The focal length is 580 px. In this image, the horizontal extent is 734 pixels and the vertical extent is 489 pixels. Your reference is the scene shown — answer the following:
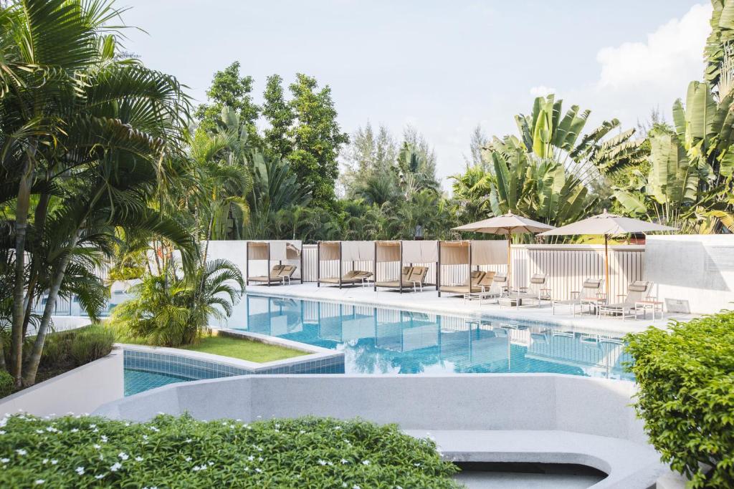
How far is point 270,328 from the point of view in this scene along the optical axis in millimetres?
12914

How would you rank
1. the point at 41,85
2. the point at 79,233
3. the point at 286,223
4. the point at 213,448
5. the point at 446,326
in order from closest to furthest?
the point at 213,448 → the point at 41,85 → the point at 79,233 → the point at 446,326 → the point at 286,223

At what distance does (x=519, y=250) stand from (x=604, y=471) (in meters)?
12.3

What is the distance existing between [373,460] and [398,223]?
71.9ft

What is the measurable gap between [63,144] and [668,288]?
42.6 ft

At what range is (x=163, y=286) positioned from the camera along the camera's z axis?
29.7 ft

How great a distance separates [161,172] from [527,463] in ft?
14.1

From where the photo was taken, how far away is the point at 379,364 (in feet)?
30.6

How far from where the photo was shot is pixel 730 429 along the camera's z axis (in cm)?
271

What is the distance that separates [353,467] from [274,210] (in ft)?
76.9

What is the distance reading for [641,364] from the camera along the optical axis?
3.38 meters

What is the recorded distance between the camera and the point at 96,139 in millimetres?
4980

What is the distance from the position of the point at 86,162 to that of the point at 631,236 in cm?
2247

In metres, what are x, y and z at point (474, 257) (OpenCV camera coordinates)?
(3.23, 0.39, 17.28)

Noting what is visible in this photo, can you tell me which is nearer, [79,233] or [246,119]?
[79,233]

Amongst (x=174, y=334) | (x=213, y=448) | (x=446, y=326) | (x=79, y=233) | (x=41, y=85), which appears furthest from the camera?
(x=446, y=326)

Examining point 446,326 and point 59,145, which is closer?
point 59,145

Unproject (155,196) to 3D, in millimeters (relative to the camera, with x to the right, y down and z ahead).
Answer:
(-1968, -446, 5367)

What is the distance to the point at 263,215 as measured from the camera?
25.5 metres

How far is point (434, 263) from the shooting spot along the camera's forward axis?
65.7 feet

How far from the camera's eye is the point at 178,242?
572cm

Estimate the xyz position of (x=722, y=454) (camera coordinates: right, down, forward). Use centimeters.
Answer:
(170, 100, 276)

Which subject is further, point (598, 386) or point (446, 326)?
point (446, 326)
